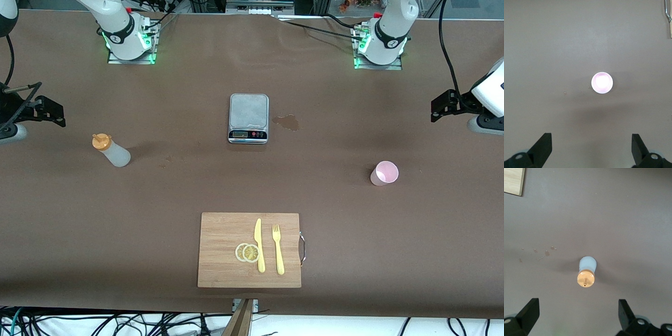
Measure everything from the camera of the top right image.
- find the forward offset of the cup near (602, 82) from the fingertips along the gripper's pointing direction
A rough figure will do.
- The cup near (602, 82): 15 in.
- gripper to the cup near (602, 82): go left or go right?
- Hmm, right.
